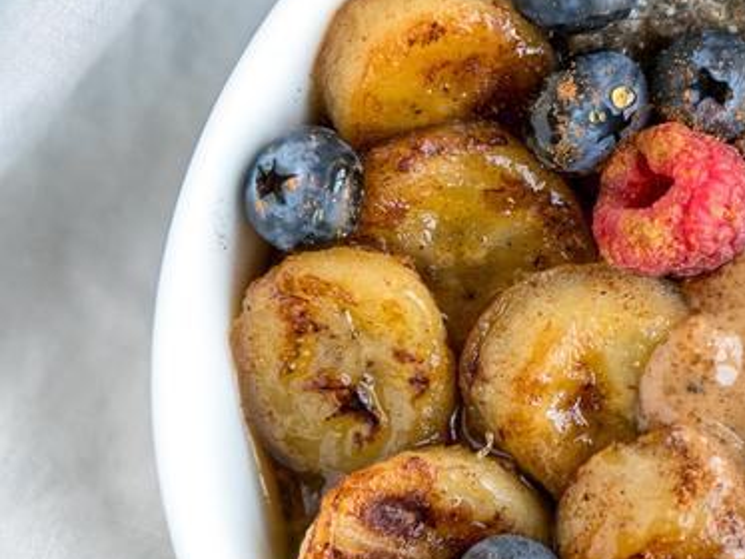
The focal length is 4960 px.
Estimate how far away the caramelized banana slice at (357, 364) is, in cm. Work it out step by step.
Endpoints: (332, 247), (331, 483)
Actual size ≈ 2.9 cm
Apparent size = √((332 − 331)² + (483 − 247)²) = 236 px
Depth = focal length × actual size / apparent size = 4960 × 2.9 / 236 = 60.9 cm
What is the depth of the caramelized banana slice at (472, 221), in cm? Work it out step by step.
Endpoints: (364, 158), (589, 254)
Actual size ≈ 3.1 cm
Apparent size = √((589 − 364)² + (254 − 158)²) = 245 px
Depth = focal length × actual size / apparent size = 4960 × 3.1 / 245 = 62.8 cm
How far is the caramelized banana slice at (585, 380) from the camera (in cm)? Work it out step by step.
Endpoints: (646, 277), (554, 497)
Actual size ≈ 2.9 cm
Apparent size = √((646 − 554)² + (497 − 277)²) = 238 px
Depth = focal length × actual size / apparent size = 4960 × 2.9 / 238 = 60.4 cm
